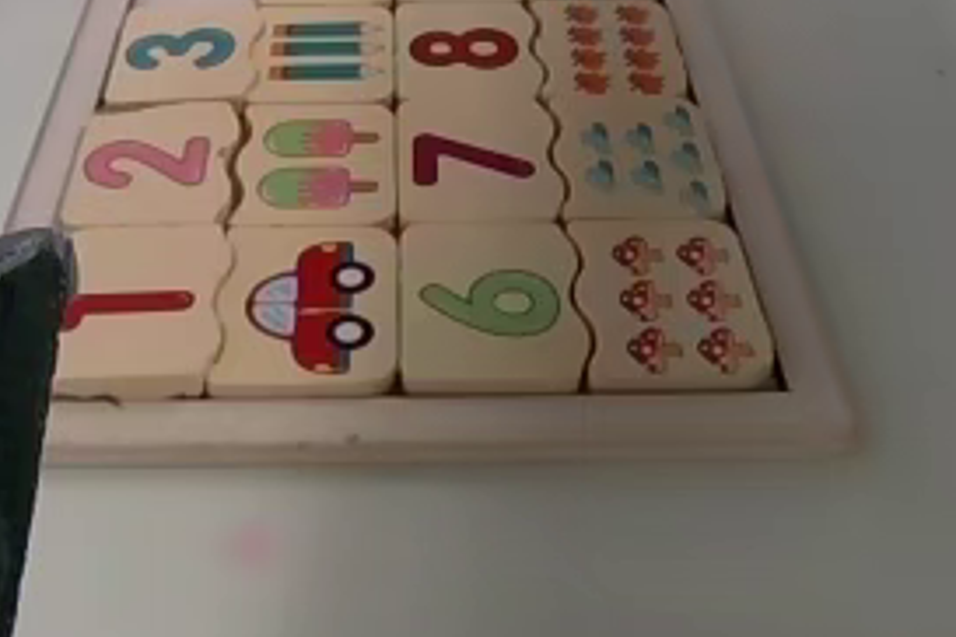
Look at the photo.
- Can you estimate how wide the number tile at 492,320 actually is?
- approximately 0.027 m
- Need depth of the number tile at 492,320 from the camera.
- approximately 0.212 m
